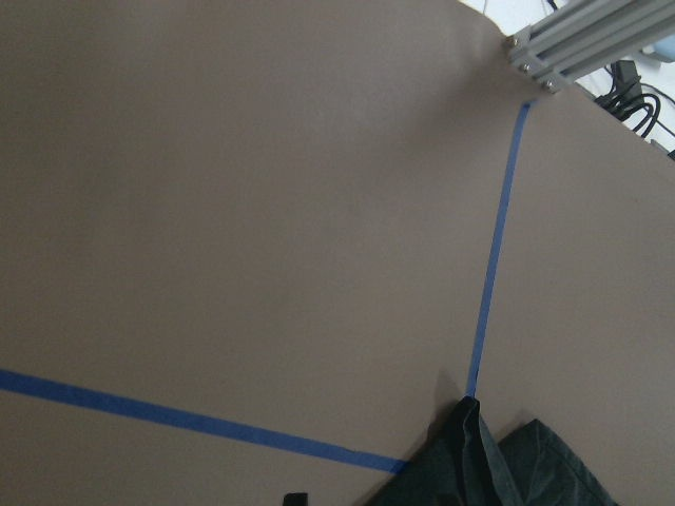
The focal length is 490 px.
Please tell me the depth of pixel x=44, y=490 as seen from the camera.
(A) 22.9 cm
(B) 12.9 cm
(A)
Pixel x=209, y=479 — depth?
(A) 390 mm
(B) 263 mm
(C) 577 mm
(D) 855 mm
(B)
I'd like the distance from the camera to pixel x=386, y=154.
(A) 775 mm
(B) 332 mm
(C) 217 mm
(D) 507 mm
(B)
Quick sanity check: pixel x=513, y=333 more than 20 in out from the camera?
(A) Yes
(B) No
(B)
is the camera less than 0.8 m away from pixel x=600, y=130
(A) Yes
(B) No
(A)
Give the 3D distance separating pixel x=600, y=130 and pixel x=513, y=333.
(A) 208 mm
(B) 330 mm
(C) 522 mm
(A)
